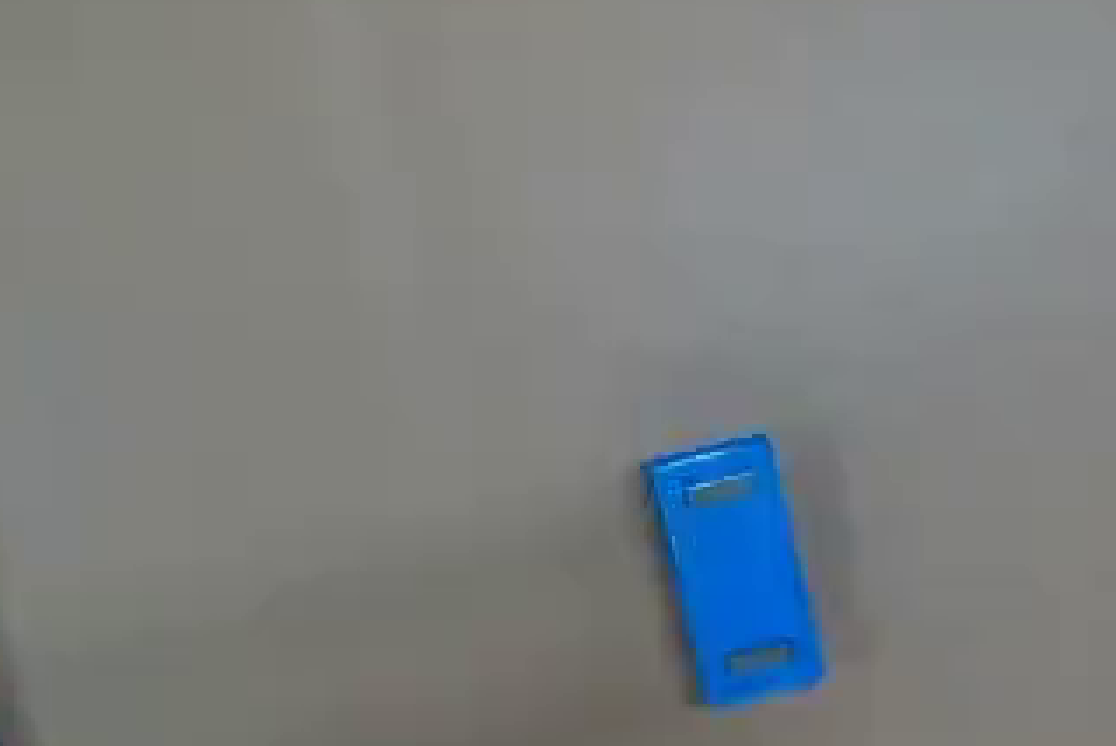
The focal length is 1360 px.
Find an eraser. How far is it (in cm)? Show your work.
Location: (736, 565)
Edge pixels: (707, 446), (766, 699)
Size in the image = √((766 − 707)² + (699 − 446)²) = 260 px
Physical size ≈ 10.9 cm
Depth = focal length × physical size ÷ size in the image = 1360 × 10.9 ÷ 260 = 57.0 cm
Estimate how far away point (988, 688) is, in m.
0.60
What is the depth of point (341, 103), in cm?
57.9
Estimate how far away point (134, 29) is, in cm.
57.4
